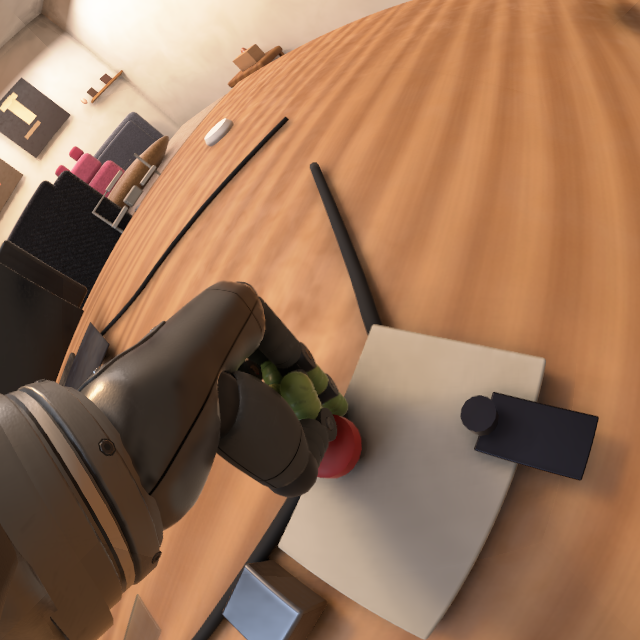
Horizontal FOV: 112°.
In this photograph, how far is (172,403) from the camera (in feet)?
0.243

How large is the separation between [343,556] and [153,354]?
15.2 centimetres

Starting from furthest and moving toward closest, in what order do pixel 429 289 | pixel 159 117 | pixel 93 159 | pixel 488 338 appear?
pixel 159 117 > pixel 93 159 > pixel 429 289 > pixel 488 338

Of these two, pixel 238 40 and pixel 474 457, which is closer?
pixel 474 457

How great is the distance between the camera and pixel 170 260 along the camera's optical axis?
1.745 ft

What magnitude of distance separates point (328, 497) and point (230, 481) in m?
0.114

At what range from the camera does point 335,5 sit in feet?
4.619

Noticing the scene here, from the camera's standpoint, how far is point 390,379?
0.608ft

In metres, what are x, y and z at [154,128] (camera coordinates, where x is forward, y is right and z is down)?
(2.738, -1.740, -2.014)

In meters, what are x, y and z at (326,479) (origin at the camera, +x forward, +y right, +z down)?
(0.179, 0.004, 0.095)

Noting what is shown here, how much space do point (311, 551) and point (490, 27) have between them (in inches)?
27.44

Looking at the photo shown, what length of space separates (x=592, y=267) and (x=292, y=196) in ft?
1.074

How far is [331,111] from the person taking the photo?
0.444m

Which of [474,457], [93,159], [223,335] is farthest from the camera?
[93,159]

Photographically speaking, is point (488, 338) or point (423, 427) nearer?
point (423, 427)

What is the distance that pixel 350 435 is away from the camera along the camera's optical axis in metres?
0.161

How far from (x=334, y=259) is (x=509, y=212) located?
0.154 m

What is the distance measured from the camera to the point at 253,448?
9.6 centimetres

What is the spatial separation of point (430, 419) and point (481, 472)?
0.040 m

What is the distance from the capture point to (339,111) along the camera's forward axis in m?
0.429

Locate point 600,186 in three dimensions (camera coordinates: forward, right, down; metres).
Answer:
(0.165, 0.207, -0.099)

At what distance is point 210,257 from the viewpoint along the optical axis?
437mm

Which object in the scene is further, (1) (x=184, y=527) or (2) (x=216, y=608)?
(1) (x=184, y=527)
